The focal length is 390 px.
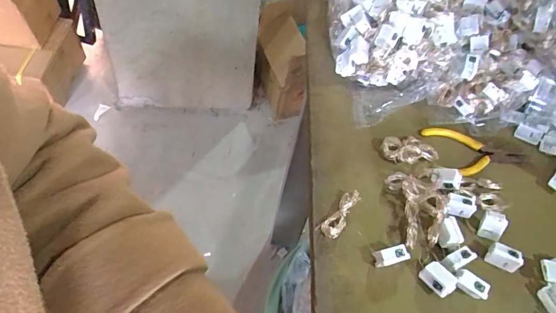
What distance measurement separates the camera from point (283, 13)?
1246 millimetres

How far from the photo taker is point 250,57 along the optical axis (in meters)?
1.146

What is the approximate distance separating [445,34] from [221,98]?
0.914 m

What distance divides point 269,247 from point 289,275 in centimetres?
24.5

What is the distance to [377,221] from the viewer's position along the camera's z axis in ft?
1.229

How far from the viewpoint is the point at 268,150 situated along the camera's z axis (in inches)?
53.17

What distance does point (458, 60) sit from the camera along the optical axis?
0.446 m

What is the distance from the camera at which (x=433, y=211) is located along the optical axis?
1.248 feet

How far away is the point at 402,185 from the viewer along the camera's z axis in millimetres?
384

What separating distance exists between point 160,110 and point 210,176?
0.290m

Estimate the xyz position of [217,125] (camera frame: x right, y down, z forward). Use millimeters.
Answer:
(-197, -100, 1268)

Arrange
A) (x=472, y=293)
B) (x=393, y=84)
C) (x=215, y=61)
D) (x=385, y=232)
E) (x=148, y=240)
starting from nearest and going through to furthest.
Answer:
(x=148, y=240)
(x=472, y=293)
(x=385, y=232)
(x=393, y=84)
(x=215, y=61)

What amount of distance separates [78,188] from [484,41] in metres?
0.432

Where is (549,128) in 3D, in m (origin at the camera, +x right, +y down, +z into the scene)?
(0.313, -0.032, 0.452)

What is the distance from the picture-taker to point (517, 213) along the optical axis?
408 mm

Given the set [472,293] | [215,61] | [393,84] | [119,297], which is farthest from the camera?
[215,61]

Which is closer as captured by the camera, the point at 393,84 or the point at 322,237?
the point at 322,237

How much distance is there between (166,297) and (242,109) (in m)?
1.116

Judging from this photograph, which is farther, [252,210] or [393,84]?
[252,210]

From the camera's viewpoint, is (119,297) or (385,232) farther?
(385,232)

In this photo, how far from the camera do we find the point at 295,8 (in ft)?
3.981

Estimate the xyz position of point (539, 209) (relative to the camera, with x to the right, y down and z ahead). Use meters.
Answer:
(0.275, 0.055, 0.412)

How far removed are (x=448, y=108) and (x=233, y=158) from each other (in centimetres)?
84.2
